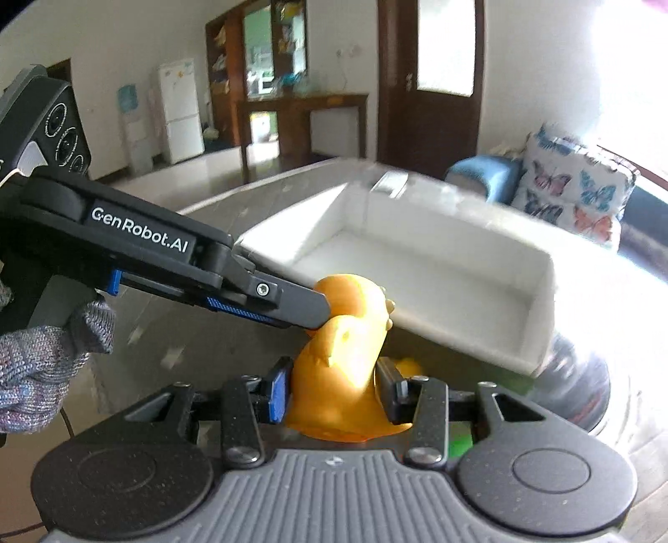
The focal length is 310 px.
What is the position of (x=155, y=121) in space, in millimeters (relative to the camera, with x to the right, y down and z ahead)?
(-2278, -2139, 3033)

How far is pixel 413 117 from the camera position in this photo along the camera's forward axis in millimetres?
2217

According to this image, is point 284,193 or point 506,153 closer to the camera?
point 284,193

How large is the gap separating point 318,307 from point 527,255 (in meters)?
0.34

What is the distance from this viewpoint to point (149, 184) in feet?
10.15

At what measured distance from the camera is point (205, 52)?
9.626 ft

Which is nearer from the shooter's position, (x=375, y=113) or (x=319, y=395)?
(x=319, y=395)

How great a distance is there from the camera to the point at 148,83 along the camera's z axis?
2.68 m

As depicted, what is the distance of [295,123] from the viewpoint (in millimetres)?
2682

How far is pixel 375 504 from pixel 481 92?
2.33m

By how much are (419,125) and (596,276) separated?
233.2cm

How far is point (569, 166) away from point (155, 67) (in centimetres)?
427.7

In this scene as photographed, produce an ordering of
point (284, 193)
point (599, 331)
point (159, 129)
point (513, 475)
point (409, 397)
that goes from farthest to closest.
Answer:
1. point (159, 129)
2. point (284, 193)
3. point (599, 331)
4. point (409, 397)
5. point (513, 475)

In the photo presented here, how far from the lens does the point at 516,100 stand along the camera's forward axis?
1475mm

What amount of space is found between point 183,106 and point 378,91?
2504mm

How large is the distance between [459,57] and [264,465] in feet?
8.81

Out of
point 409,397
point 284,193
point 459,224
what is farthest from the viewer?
point 284,193

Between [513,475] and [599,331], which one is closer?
[513,475]

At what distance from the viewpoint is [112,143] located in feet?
9.08

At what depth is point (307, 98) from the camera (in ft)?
6.58

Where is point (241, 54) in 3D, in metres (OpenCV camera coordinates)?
(-1.188, -3.013, 2.986)

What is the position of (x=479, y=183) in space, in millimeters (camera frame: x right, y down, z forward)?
(607, -447, 1152)

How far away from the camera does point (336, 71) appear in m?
2.26
